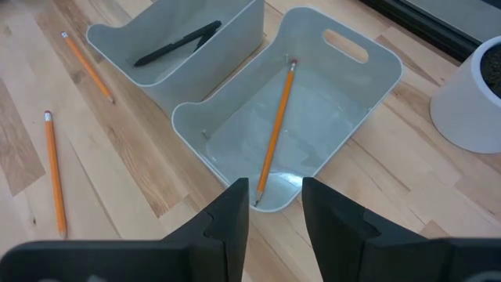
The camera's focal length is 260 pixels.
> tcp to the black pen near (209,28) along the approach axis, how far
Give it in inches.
12.1 inches
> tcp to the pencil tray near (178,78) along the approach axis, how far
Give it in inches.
7.2 inches
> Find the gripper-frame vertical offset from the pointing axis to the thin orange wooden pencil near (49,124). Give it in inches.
down by 1.7 inches
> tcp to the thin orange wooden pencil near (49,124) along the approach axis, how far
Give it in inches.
9.4 inches
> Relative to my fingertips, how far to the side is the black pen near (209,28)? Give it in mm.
left by 72 millimetres
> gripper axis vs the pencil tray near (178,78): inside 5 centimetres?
no
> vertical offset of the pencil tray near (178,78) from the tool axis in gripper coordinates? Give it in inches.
up by 1.0 inches
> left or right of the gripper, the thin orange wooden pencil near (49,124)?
left
